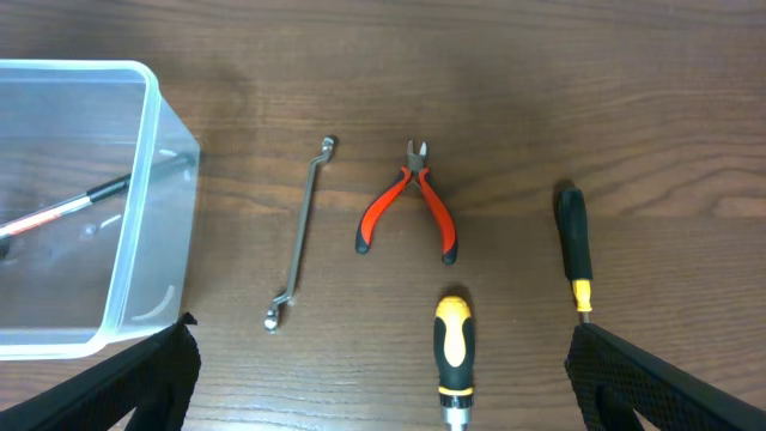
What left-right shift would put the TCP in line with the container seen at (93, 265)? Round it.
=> Seen from the wrist camera, the container seen at (93, 265) is offset from the fingertips by 23cm to the left.
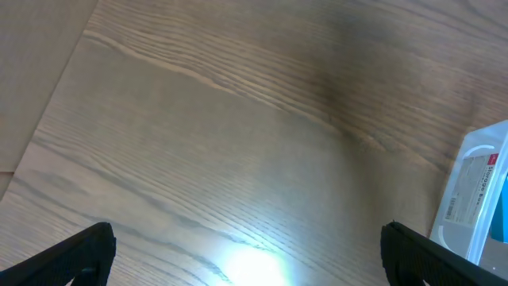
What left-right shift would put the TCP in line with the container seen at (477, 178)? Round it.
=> Seen from the wrist camera, the container seen at (477, 178) is offset from the fingertips by 25cm to the right.
